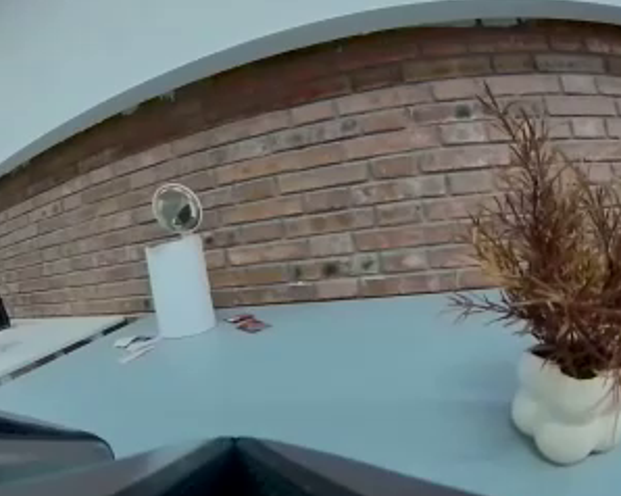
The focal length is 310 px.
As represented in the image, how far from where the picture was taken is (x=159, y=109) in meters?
0.850

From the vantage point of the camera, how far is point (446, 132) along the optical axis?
0.754 m

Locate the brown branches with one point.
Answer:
(586, 249)

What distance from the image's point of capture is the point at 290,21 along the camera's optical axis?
0.654 metres

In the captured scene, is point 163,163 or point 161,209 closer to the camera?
point 161,209

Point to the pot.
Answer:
(569, 405)

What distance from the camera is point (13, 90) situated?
30.80 inches

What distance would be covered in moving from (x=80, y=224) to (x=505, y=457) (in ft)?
4.059

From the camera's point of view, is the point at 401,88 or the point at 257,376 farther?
the point at 401,88

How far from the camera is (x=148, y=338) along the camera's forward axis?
61.7 centimetres

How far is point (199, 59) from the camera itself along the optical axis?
68.9cm

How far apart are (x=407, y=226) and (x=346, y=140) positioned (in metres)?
0.255

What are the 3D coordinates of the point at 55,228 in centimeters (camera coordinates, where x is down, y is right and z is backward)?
(-10.2, -95.6, -94.9)

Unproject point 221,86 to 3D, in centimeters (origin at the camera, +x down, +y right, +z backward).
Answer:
(-46.0, -23.0, -82.0)

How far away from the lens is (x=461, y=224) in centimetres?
76.4

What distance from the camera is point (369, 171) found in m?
0.788

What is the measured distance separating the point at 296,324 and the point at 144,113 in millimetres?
783

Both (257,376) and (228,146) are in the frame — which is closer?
(257,376)

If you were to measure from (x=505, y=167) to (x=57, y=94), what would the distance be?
1.286 metres
